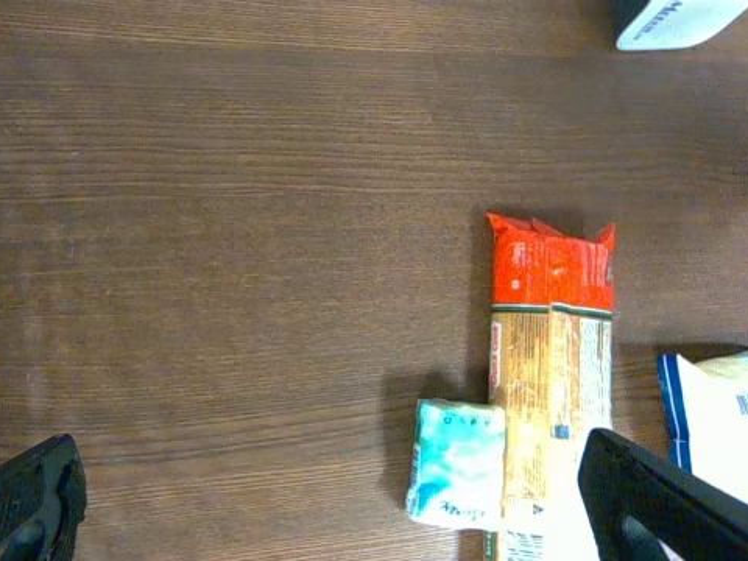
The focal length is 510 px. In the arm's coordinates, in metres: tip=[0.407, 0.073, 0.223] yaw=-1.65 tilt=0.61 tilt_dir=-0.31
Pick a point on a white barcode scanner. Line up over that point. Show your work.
White barcode scanner: at (656, 24)
Where the gripper would land: (274, 381)
Offset right in the image ≈ 0.271 m
Offset up in the image ≈ 0.261 m
Image right, in the arm's axes = (cos(yaw), sin(yaw)) = (cos(-1.65), sin(-1.65)) = (-0.079, -0.997)
Image up, in the arm's axes = (-sin(yaw), cos(yaw)) = (0.997, -0.079)
Move = offset right × image right + offset up × image up = 0.271 × (-0.079, -0.997) + 0.261 × (0.997, -0.079) = (0.239, -0.291) m
Goal = tip + move = (0.407, 0.073) + (0.239, -0.291) = (0.646, -0.218) m
Distance to move = √(0.239² + (-0.291)²) = 0.377 m
Lined up before moving (within 0.02 m)? 0.377 ≥ 0.02, so no
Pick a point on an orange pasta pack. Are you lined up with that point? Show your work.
Orange pasta pack: at (553, 278)
Where the gripper would land: (274, 381)
Offset right in the image ≈ 0.179 m
Offset up in the image ≈ 0.069 m
Image right, in the arm's axes = (cos(yaw), sin(yaw)) = (cos(-1.65), sin(-1.65)) = (-0.079, -0.997)
Image up, in the arm's axes = (-sin(yaw), cos(yaw)) = (0.997, -0.079)
Move = offset right × image right + offset up × image up = 0.179 × (-0.079, -0.997) + 0.069 × (0.997, -0.079) = (0.055, -0.184) m
Goal = tip + move = (0.407, 0.073) + (0.055, -0.184) = (0.462, -0.111) m
Distance to move = √(0.055² + (-0.184)²) = 0.192 m
Lined up (within 0.02 m)? 0.192 ≥ 0.02, so no
